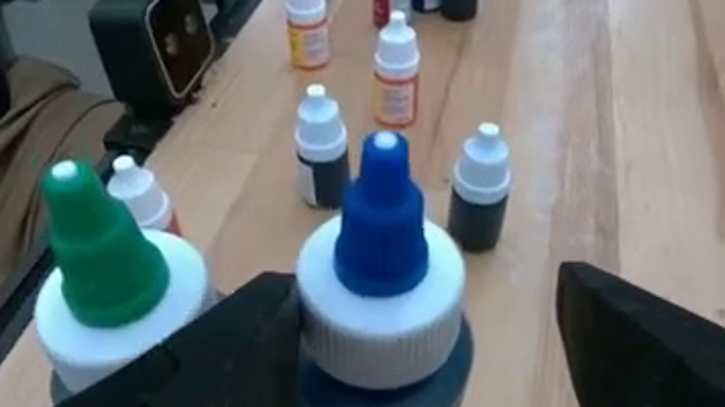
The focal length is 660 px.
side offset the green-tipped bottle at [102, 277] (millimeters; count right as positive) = -48
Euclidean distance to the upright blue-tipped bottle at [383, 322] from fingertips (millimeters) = 15
